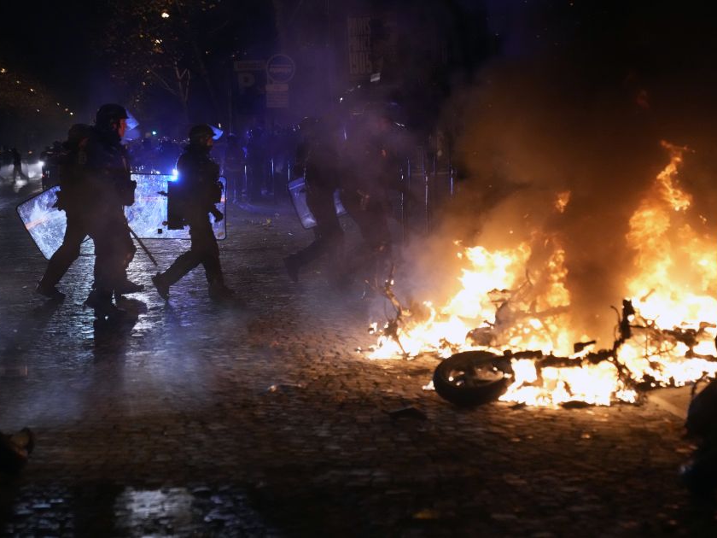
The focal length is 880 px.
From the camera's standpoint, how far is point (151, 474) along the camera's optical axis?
460 centimetres

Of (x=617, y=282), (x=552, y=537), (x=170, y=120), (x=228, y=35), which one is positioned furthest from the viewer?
(x=170, y=120)

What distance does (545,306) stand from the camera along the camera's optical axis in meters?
7.06

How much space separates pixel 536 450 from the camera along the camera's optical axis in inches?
193

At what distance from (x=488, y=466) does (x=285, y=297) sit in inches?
236

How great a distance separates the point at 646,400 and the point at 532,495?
1861 mm

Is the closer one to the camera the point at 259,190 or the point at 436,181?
the point at 436,181

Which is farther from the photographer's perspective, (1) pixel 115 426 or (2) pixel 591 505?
(1) pixel 115 426

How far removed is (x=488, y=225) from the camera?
8.69 m

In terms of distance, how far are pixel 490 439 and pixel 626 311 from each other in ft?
5.49

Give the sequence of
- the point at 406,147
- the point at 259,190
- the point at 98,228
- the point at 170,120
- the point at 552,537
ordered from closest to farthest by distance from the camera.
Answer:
the point at 552,537 → the point at 98,228 → the point at 406,147 → the point at 259,190 → the point at 170,120

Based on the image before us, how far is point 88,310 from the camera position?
970 cm

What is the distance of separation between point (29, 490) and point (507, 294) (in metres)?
4.24

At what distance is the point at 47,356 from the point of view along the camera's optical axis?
7.51 m

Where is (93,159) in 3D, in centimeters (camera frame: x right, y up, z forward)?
(-284, 117, 933)

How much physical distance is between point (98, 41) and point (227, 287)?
41.1 meters

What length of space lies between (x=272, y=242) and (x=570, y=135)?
9.14m

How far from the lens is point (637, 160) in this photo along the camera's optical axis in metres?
7.40

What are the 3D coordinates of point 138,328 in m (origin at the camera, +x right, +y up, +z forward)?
(-2.20, -0.59, 8.73)

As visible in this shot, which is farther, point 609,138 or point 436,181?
point 436,181

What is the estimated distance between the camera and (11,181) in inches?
1952

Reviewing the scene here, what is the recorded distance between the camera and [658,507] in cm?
405

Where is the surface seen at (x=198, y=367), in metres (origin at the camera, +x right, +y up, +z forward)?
(-1.29, -0.79, 7.02)
